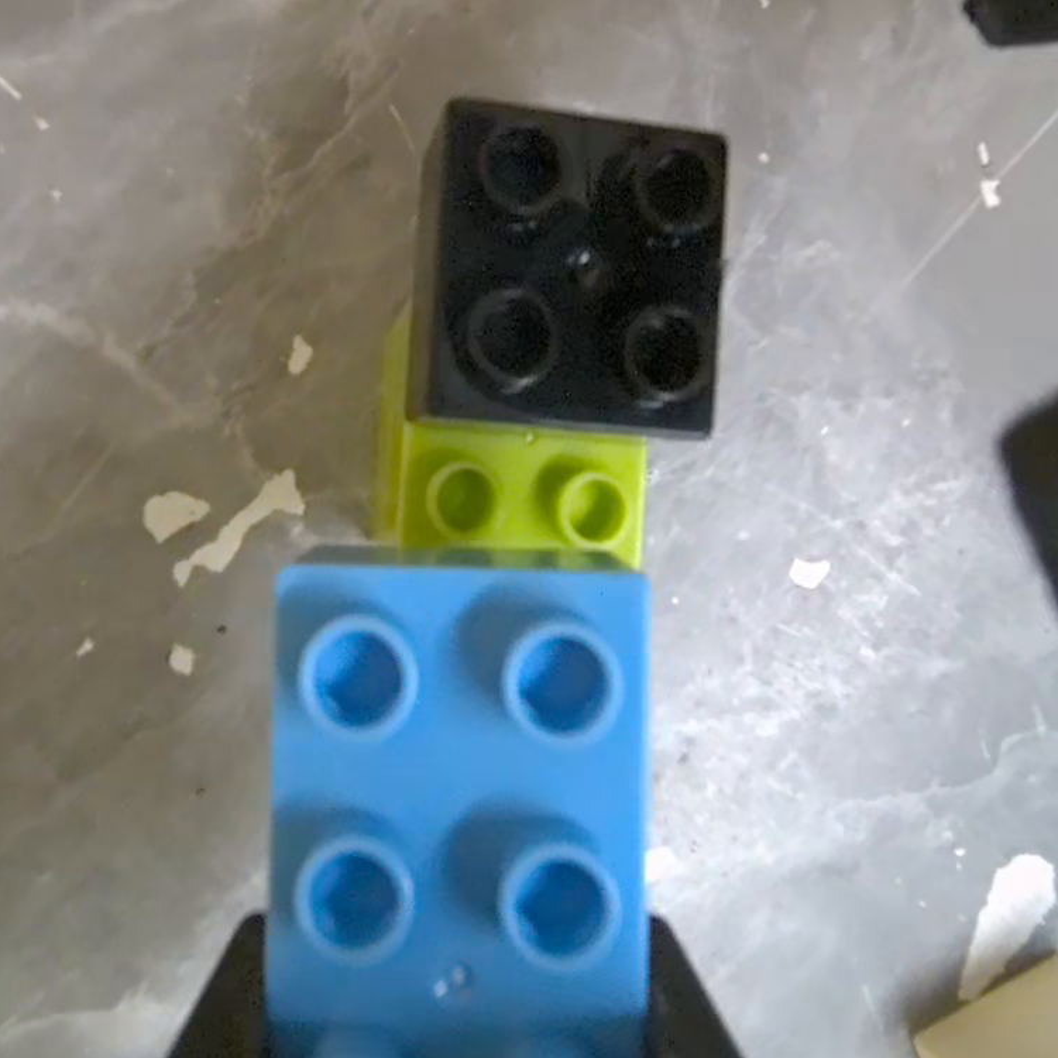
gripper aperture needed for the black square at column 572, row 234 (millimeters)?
36 millimeters.
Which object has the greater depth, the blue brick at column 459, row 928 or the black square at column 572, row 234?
The black square.
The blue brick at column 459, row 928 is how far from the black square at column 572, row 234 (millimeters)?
70 millimeters.
